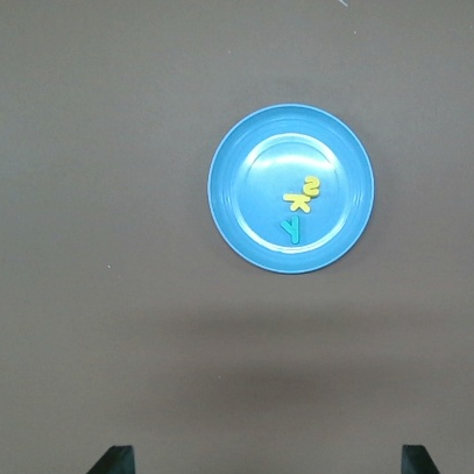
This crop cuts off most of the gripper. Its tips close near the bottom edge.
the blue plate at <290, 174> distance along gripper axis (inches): 15.8
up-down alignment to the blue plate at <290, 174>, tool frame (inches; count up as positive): 6.4
